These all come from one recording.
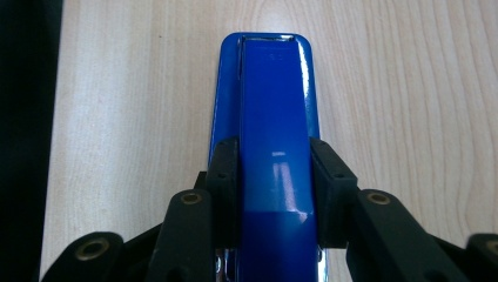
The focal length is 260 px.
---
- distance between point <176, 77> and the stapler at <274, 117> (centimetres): 8
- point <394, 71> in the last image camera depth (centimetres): 15
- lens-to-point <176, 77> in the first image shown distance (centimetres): 15
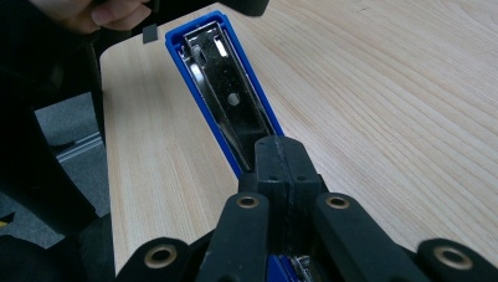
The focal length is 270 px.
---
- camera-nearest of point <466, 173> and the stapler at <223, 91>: stapler at <223, 91>
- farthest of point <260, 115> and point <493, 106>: point <493, 106>
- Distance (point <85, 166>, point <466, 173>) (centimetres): 134
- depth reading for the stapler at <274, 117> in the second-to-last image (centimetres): 9
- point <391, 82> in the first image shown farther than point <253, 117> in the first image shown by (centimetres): 6
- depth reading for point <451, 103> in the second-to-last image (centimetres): 15
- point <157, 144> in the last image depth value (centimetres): 23
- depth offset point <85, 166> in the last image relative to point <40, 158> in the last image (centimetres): 86
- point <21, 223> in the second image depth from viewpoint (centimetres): 105
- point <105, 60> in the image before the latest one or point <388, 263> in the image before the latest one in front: point <388, 263> in the image before the latest one
